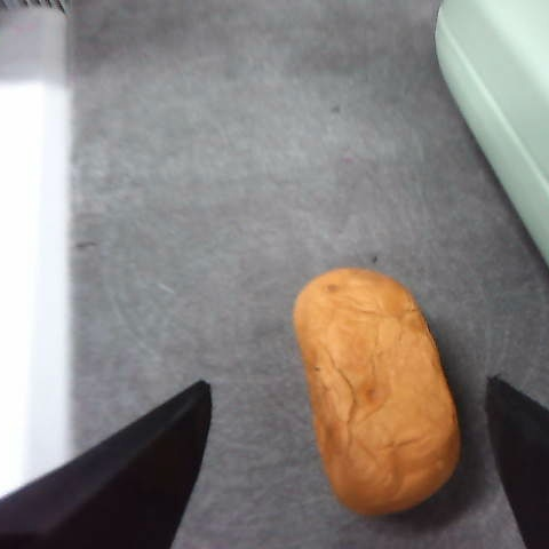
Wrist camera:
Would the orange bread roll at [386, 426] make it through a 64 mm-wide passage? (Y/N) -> Y
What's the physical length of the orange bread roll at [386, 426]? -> Somewhere around 86 mm.
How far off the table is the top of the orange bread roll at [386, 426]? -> Its top is 45 mm up.
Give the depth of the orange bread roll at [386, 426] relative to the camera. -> Around 164 mm.
